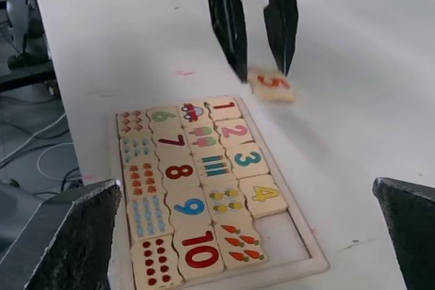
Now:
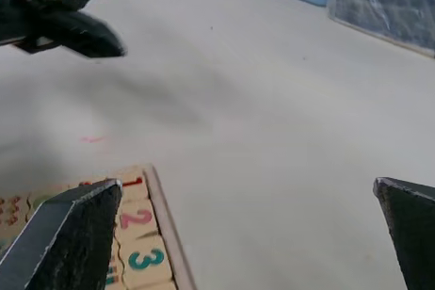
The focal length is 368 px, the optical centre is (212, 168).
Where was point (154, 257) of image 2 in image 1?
[254, 157]
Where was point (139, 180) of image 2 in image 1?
[232, 104]
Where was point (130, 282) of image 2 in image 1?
[238, 173]
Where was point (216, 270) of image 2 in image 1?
[300, 170]
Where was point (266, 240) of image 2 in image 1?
[338, 153]
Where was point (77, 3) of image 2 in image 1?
moved
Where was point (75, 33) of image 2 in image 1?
moved
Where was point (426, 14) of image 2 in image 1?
out of view
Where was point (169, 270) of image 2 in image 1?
[266, 167]
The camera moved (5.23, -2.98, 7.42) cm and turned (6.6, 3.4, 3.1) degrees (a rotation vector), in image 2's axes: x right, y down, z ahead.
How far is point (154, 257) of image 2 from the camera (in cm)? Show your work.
Same point in image 1: (254, 157)
Lens distortion: small
With the camera's turn undone = (254, 157) rotated by (-6.6, -3.4, -3.1) degrees = (233, 198)
Shift in x = 233 - 154 = 79 px
Pixels from centre = 233 - 212 = 21 px
Depth = (focal length × move right - pixels from centre × move ahead) / shift = (368 × 5.23 - 21 × 7.42) / 79 = (1924.64 - 155.82) / 79 = 1768.82 / 79 = 22.4 cm
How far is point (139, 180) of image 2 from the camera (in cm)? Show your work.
Same point in image 1: (232, 104)
Lens distortion: small
With the camera's turn undone = (232, 104) rotated by (-6.6, -3.4, -3.1) degrees = (208, 147)
Shift in x = 208 - 139 = 69 px
Pixels from centre = 208 - 212 = -4 px
Depth = (focal length × move right - pixels from centre × move ahead) / shift = (368 × 5.23 - (-4) × 7.42) / 69 = (1924.64 - (-29.68)) / 69 = 1954.32 / 69 = 28.3 cm
